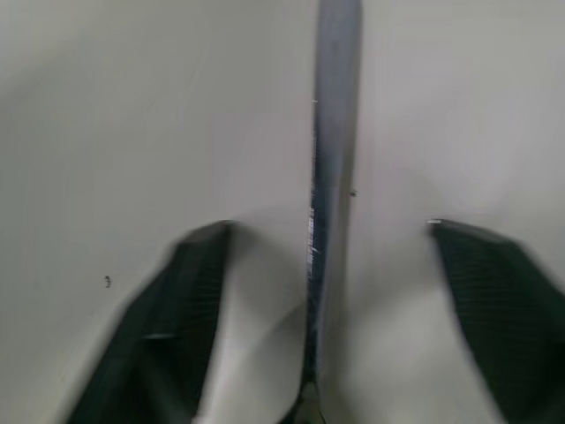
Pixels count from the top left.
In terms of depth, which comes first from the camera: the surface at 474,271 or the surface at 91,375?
the surface at 91,375
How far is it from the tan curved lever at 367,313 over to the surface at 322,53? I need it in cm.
I can't answer that: there isn't a tan curved lever in the photo.
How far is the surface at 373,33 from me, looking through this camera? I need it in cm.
11 cm
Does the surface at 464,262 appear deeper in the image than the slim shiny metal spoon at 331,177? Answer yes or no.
no
